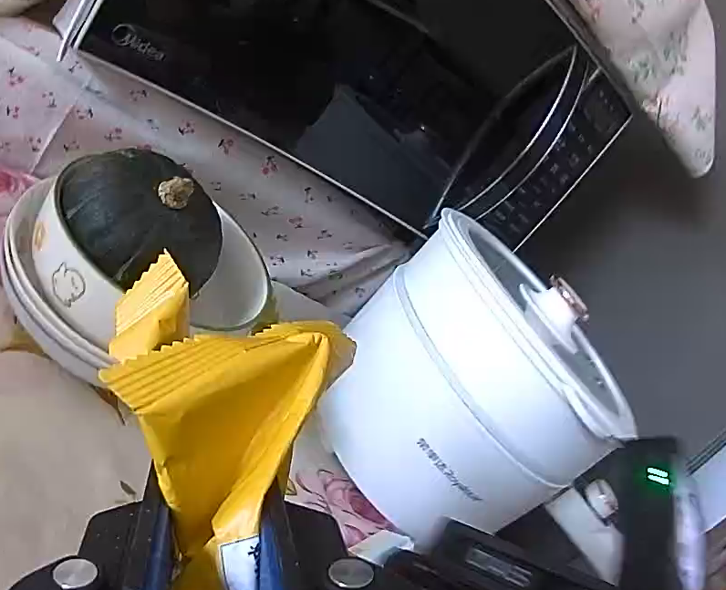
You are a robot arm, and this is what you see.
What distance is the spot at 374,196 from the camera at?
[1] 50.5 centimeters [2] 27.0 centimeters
1
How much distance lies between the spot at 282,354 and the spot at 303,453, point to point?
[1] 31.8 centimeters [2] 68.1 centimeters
1
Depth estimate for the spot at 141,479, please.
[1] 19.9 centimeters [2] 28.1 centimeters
2
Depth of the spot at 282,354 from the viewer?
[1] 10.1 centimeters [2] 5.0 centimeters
1
